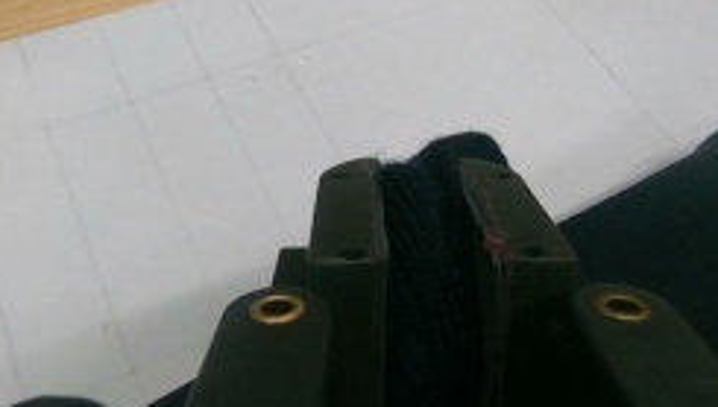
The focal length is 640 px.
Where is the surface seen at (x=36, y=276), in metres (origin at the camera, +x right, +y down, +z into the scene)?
(-0.102, 0.023, 0.202)

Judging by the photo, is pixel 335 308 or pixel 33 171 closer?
pixel 335 308

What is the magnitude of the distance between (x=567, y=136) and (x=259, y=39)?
12.9cm

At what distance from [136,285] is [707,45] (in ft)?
0.84

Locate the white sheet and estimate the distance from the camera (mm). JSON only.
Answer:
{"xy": [127, 180], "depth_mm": 224}

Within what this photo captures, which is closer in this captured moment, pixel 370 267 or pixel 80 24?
pixel 370 267

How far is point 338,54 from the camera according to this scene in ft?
0.86

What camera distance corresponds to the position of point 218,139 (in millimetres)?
236

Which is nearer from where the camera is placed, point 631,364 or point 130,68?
point 631,364

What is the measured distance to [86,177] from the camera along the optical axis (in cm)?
22.4

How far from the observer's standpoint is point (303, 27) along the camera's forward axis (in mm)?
271

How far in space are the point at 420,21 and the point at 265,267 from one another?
13.3cm

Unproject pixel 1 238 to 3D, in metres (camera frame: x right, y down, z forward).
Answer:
(-0.116, 0.012, 0.209)

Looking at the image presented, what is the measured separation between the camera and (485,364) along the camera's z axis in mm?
90

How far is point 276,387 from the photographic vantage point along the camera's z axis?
0.207 feet

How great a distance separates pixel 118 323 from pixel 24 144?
0.266ft

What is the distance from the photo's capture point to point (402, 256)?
10.0 centimetres

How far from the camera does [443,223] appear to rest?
0.10 metres
